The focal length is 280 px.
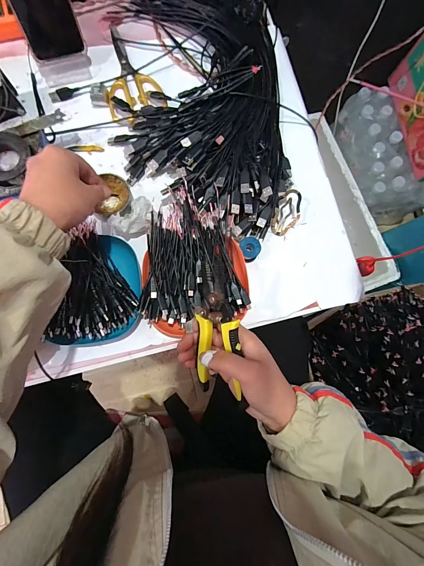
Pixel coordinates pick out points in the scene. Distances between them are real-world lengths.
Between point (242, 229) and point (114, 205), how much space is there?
0.192m

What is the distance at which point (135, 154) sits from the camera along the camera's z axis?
0.415 meters

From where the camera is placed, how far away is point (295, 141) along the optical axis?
44.5 cm

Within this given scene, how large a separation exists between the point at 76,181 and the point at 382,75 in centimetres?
90.4

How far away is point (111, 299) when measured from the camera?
0.346 metres

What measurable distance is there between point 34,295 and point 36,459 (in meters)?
0.287

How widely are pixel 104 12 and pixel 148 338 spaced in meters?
0.538

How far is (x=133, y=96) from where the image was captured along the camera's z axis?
17.37 inches

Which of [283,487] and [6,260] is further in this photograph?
[283,487]

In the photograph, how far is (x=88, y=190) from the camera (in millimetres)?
286

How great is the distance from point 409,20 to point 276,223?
626 mm

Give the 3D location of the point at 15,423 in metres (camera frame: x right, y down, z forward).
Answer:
(-0.248, 0.177, 0.353)

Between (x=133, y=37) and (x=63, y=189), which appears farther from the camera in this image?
(x=133, y=37)

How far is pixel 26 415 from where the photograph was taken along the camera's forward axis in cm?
37.1

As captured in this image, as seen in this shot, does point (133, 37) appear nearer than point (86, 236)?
No

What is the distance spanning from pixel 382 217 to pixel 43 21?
3.218ft

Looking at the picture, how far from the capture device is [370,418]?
56.9cm

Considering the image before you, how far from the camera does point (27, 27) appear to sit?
0.395 m

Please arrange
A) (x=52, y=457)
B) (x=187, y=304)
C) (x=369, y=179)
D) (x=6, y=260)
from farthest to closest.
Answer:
(x=369, y=179), (x=52, y=457), (x=187, y=304), (x=6, y=260)

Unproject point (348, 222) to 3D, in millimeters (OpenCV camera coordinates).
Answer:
(383, -169, 783)

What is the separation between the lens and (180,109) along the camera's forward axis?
41.3 cm

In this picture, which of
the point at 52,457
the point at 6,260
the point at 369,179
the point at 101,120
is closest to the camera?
the point at 6,260

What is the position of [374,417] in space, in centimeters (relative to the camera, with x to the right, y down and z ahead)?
(32.7, 27.0, 56.5)
